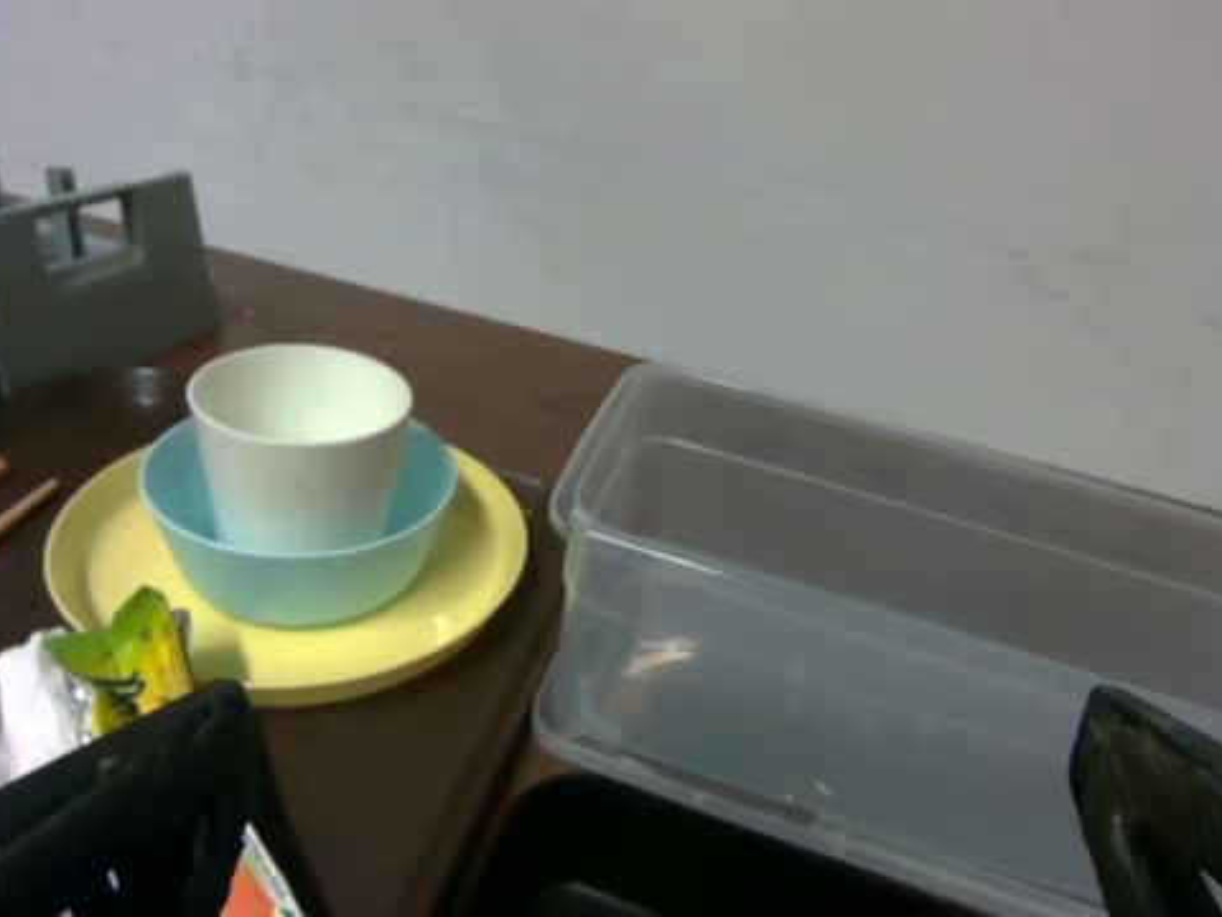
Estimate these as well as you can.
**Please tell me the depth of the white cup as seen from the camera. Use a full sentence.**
The image puts the white cup at a depth of 32.4 centimeters.

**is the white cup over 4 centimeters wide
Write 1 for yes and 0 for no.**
1

